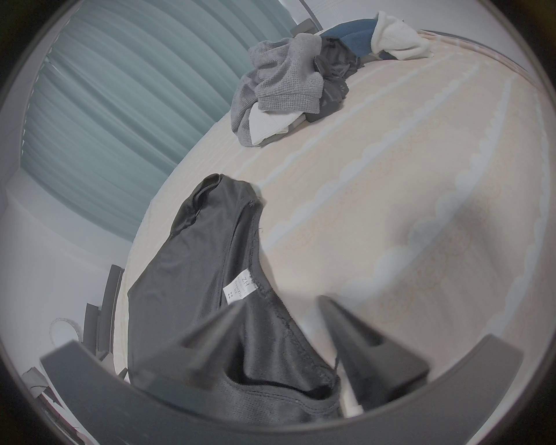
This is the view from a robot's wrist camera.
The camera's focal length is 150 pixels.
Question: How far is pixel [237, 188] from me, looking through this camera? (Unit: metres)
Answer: 0.200

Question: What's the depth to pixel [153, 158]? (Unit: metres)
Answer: 1.140

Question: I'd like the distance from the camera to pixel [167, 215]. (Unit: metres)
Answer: 0.427

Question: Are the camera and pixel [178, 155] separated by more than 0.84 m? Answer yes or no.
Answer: yes

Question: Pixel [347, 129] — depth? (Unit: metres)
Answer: 0.148

